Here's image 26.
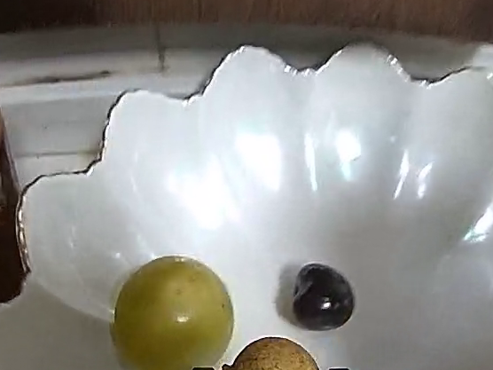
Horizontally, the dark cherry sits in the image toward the right.
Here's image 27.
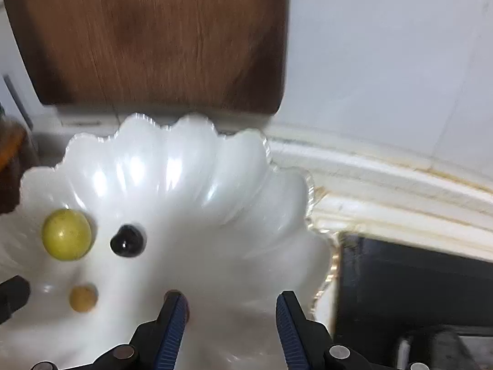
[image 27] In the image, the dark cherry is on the left.
